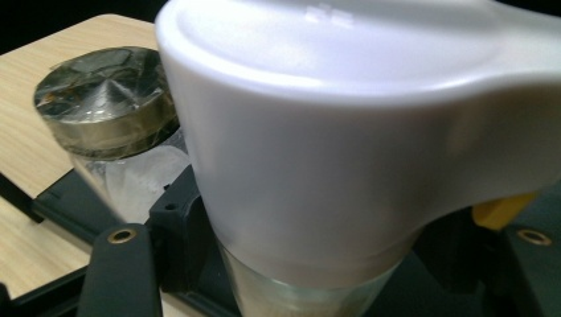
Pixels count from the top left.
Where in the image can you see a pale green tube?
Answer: I don't see the pale green tube anywhere in the frame.
How far off is the metal lid from whoever took this picture (centimetres)? No need to be exact.
Answer: 10 centimeters
